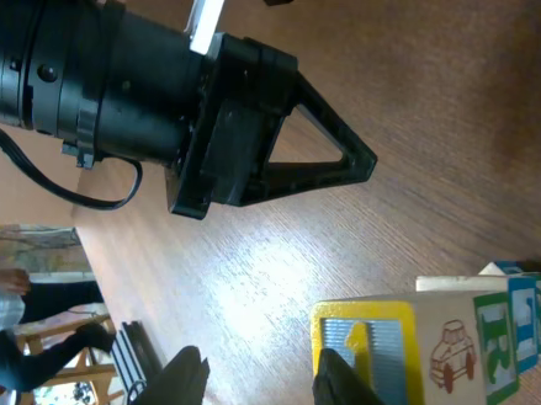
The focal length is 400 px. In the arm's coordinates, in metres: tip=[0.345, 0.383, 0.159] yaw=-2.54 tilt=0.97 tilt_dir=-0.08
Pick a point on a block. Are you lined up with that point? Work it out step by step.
Block: pixel (519, 284)
Going straight down, the gripper lands at: (501, 315)
Gap right in the image ≈ 0.030 m
Gap up in the image ≈ 0.018 m
Image right, in the arm's axes = (cos(yaw), sin(yaw)) = (cos(-2.54), sin(-2.54)) = (-0.824, -0.566)
Image up, in the arm's axes = (-sin(yaw), cos(yaw)) = (0.566, -0.824)
Move = gap right × image right + gap up × image up = 0.030 × (-0.824, -0.566) + 0.018 × (0.566, -0.824) = (-0.015, -0.032) m
New position = tip + move = (0.345, 0.383) + (-0.015, -0.032) = (0.330, 0.351) m
Distance to move = √((-0.015)² + (-0.032)²) = 0.035 m
Lined up (within 0.02 m)? 0.035 ≥ 0.02, so no
